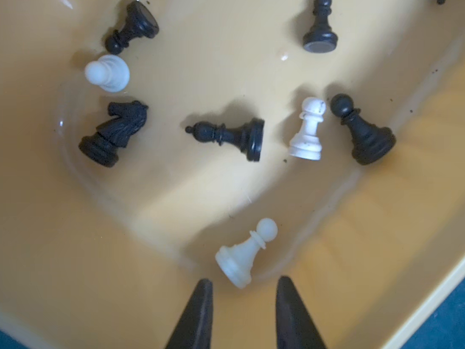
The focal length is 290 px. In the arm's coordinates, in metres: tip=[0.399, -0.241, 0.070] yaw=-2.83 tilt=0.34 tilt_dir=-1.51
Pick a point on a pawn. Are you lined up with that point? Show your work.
Pawn: at (234, 257)
Where the gripper would land: (234, 227)
Gap right in the image ≈ 0.000 m
Gap up in the image ≈ -0.010 m
Image right, in the arm's axes = (cos(yaw), sin(yaw)) = (cos(-2.83), sin(-2.83)) = (-0.952, -0.307)
Image up, in the arm's axes = (-sin(yaw), cos(yaw)) = (0.307, -0.952)
Move = gap right · image right + gap up · image up = 0.000 · (-0.952, -0.307) + (-0.010) · (0.307, -0.952) = (-0.003, 0.010) m
Goal = tip + move = (0.399, -0.241) + (-0.003, 0.010) = (0.396, -0.231) m
Length of the move = √((-0.003)² + 0.010²) = 0.010 m
Lined up (within 0.02 m)? 0.010 < 0.02, so yes
